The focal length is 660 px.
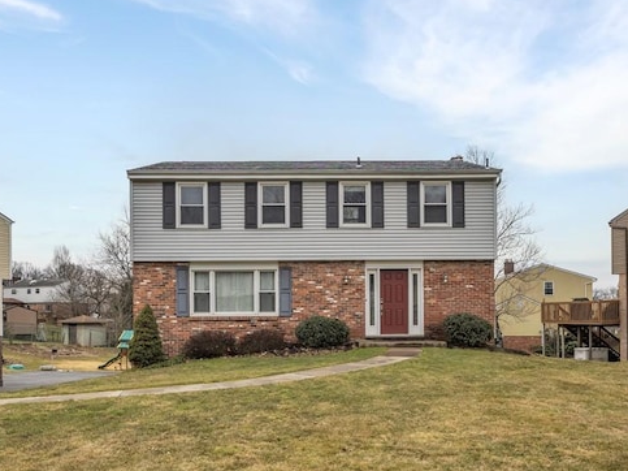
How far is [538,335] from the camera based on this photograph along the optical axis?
48.6m

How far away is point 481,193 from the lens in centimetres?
2052

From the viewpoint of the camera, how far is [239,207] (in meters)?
20.7

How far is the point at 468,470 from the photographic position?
686cm

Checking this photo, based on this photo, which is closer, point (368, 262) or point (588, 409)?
point (588, 409)

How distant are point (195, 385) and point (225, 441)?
433 centimetres

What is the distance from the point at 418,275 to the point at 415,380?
8782 millimetres

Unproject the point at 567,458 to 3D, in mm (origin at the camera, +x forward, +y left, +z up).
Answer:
(7210, -2777, -2442)

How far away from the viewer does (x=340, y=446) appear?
7.75m

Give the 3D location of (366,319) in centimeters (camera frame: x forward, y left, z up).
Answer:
(2026, -160, -258)

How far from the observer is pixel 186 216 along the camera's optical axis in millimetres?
20665

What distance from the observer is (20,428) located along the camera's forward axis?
30.9 feet

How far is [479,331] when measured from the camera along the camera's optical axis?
19.3m

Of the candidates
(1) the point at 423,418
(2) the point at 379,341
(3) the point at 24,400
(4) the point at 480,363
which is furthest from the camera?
(2) the point at 379,341

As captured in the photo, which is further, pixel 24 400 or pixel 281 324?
pixel 281 324

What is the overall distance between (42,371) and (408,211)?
79.5ft

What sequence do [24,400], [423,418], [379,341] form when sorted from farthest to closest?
[379,341] → [24,400] → [423,418]

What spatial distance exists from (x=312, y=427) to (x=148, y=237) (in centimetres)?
1311

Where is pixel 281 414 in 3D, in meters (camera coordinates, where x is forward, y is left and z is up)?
(9.43, 0.46, -2.56)

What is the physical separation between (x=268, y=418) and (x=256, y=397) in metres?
1.48

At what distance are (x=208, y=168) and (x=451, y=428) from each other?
47.4 ft

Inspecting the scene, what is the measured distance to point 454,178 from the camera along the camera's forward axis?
20533 millimetres

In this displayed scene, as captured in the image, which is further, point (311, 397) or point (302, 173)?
point (302, 173)
